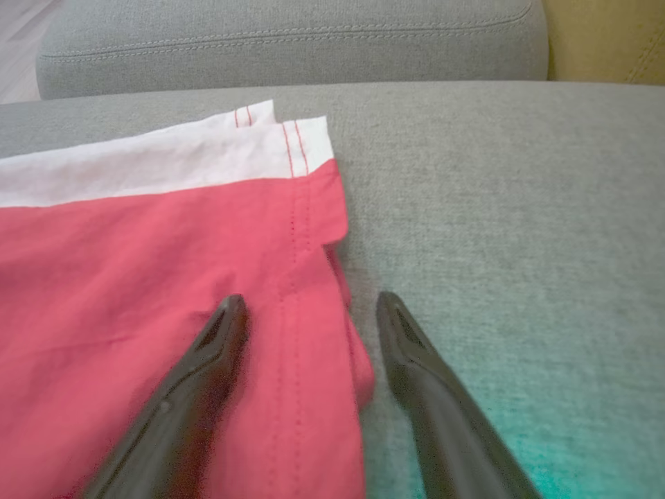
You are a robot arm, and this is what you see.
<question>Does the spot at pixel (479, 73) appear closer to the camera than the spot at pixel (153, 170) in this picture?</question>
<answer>No.</answer>
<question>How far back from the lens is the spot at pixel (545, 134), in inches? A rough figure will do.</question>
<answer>About 6 inches.</answer>
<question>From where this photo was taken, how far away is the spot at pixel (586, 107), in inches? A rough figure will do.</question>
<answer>About 6 inches.</answer>
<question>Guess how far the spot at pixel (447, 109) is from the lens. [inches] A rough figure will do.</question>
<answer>About 6 inches.</answer>
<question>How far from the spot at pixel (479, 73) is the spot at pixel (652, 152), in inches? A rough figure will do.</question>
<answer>About 9 inches.</answer>
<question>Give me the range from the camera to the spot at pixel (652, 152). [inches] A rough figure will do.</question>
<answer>About 5 inches.</answer>
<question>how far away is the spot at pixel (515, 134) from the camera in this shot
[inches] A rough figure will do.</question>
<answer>About 6 inches.</answer>
